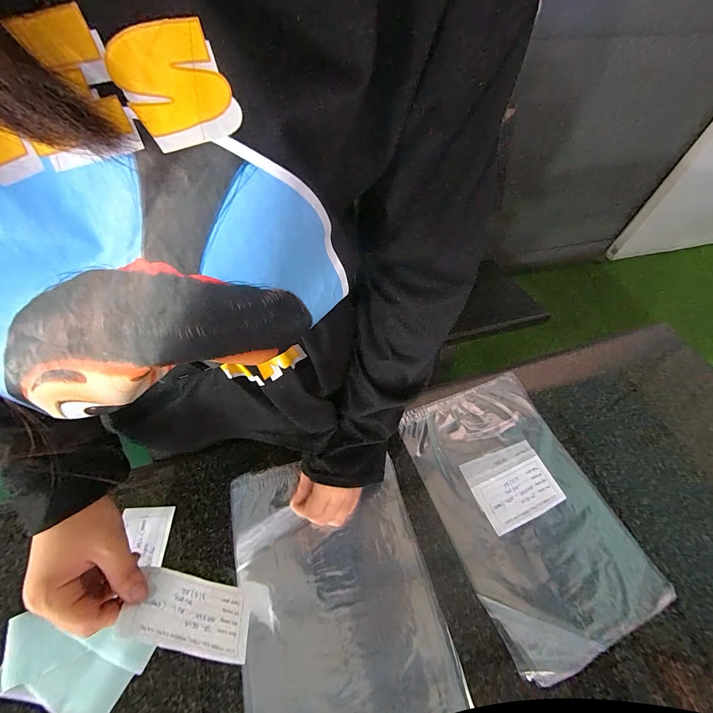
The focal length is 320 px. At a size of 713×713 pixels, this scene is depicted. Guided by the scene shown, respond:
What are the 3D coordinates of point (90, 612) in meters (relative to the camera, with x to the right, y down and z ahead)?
(-0.188, 0.181, 0.227)

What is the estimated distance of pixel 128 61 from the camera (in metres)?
0.10

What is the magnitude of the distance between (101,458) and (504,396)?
1.572 ft

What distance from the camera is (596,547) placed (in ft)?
1.23

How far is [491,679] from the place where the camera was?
0.31 metres

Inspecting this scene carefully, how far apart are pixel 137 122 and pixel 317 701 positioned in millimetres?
444

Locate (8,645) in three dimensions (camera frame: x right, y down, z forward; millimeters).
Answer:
(-343, 285, 318)

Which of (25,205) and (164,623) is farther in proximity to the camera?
(164,623)

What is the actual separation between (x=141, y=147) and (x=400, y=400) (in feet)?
0.96

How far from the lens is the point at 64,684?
301mm

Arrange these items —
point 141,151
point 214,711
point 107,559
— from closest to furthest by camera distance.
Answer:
1. point 141,151
2. point 107,559
3. point 214,711

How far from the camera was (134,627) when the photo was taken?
233 mm

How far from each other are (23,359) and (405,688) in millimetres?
402

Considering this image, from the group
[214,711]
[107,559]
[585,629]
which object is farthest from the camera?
[585,629]

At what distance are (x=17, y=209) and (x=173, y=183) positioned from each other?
0.187ft

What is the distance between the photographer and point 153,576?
26.9 centimetres

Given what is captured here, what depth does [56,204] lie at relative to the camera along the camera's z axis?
0.372 ft

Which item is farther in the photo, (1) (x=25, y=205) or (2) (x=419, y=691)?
(2) (x=419, y=691)

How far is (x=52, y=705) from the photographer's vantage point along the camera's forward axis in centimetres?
29.4

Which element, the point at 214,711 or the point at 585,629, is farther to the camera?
the point at 585,629

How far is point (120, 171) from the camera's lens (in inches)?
4.30

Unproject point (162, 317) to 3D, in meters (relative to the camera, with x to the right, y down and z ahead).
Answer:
(-0.075, -0.015, 0.124)

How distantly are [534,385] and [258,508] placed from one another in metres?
0.42
